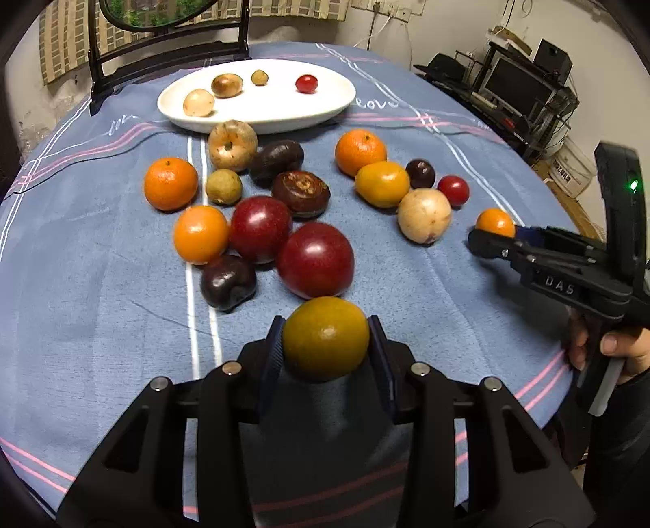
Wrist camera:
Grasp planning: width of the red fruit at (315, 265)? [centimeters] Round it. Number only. 4
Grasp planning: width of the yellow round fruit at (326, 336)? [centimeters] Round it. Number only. 4
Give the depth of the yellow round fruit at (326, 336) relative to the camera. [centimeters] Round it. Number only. 10
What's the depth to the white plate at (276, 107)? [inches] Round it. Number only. 10
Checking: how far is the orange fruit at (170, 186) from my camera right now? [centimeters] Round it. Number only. 15
